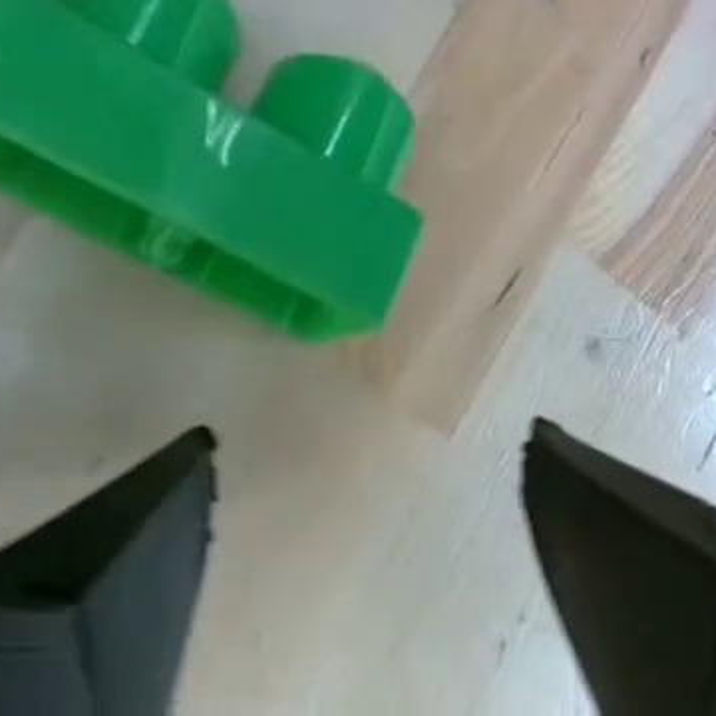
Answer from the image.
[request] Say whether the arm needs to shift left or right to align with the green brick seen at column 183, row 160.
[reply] left
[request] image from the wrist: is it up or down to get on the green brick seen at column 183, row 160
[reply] up
